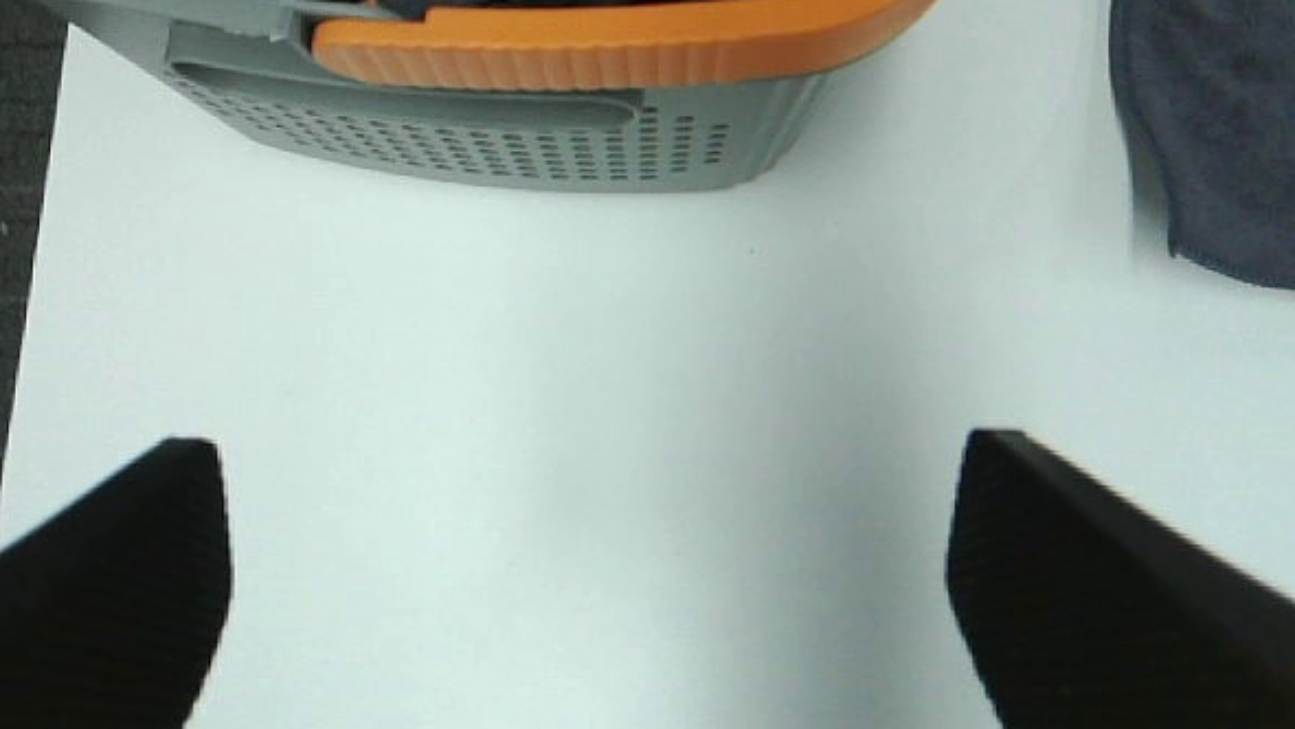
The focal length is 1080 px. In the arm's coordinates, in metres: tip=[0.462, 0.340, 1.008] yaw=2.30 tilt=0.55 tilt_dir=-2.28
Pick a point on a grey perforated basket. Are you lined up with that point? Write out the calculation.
Grey perforated basket: pixel (530, 132)
Going straight down, the gripper lands at: (631, 449)
Offset right in the picture ≈ -0.028 m
Offset up in the picture ≈ 0.092 m
Picture right, in the arm's axes = (cos(yaw), sin(yaw)) = (cos(2.30), sin(2.30)) = (-0.666, 0.746)
Picture up, in the arm's axes = (-sin(yaw), cos(yaw)) = (-0.746, -0.666)
Move = offset right × picture right + offset up × picture up = -0.028 × (-0.666, 0.746) + 0.092 × (-0.746, -0.666) = (-0.050, -0.082) m
New position = tip + move = (0.462, 0.340) + (-0.050, -0.082) = (0.412, 0.258) m
Distance to move = √((-0.050)² + (-0.082)²) = 0.096 m
Lined up (within 0.02 m)? 0.096 ≥ 0.02, so no
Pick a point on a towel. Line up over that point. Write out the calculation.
Towel: pixel (1219, 36)
Going straight down, the gripper lands at: (631, 449)
Offset right in the picture ≈ 0.221 m
Offset up in the picture ≈ 0.155 m
Picture right, in the arm's axes = (cos(yaw), sin(yaw)) = (cos(2.30), sin(2.30)) = (-0.666, 0.746)
Picture up, in the arm's axes = (-sin(yaw), cos(yaw)) = (-0.746, -0.666)
Move = offset right × picture right + offset up × picture up = 0.221 × (-0.666, 0.746) + 0.155 × (-0.746, -0.666) = (-0.263, 0.062) m
New position = tip + move = (0.462, 0.340) + (-0.263, 0.062) = (0.199, 0.402) m
Distance to move = √((-0.263)² + 0.062²) = 0.270 m
Already lined up (within 0.02 m)? 0.270 ≥ 0.02, so no
